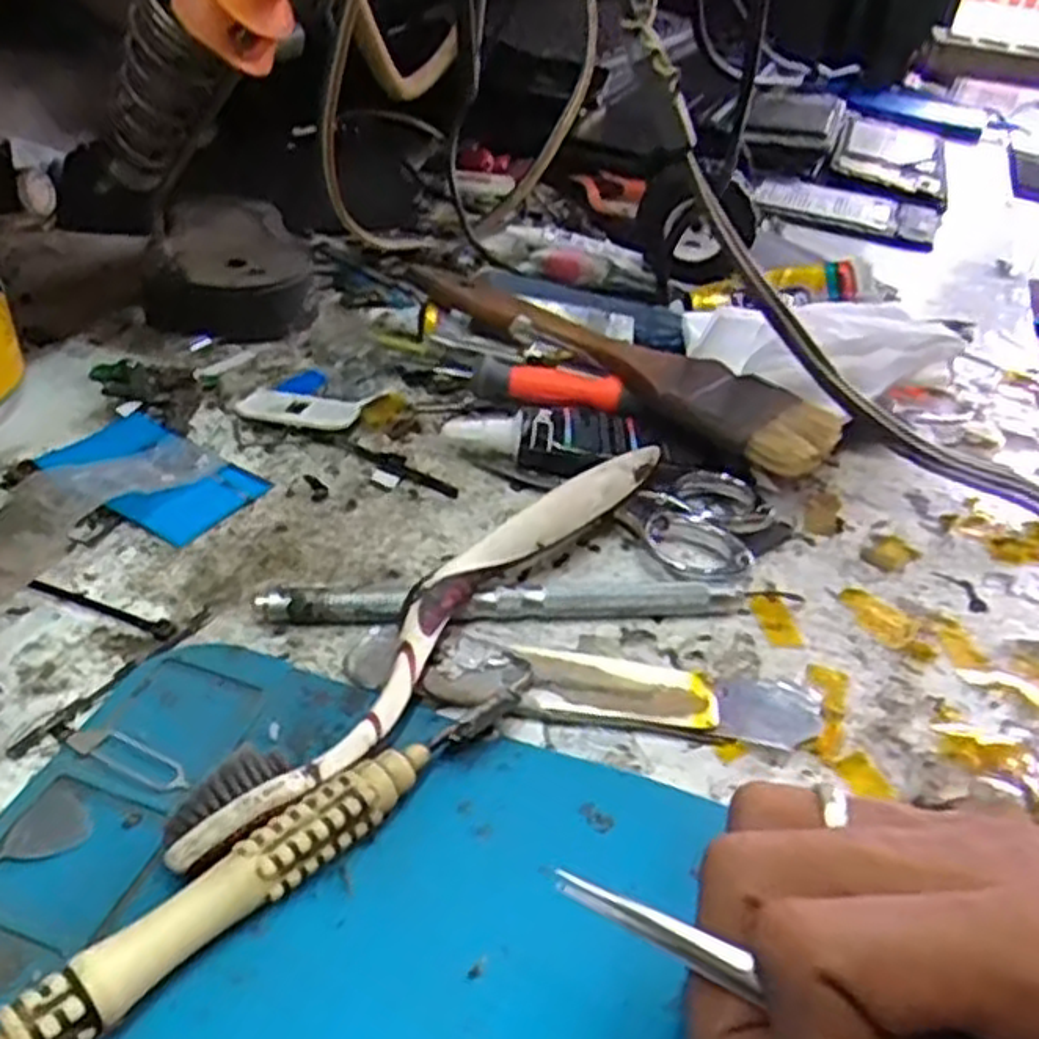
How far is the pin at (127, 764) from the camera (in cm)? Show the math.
Edges: (74, 732), (188, 788)
Actual size across the line of sight ≈ 2.8 cm
Size in pixels = √((188 − 74)² + (788 − 732)²) = 127 px
Focal length ≈ 940 px
Distance from the camera = focal length × actual size / size in pixels = 940 × 2.8 / 127 = 20.7 cm
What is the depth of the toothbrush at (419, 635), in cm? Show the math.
Edges: (173, 871), (630, 451)
Actual size across the line of sight ≈ 15.6 cm
Size in pixels = √((630 − 173)² + (871 − 451)²) = 621 px
Distance from the camera = focal length × actual size / size in pixels = 940 × 15.6 / 621 = 23.6 cm
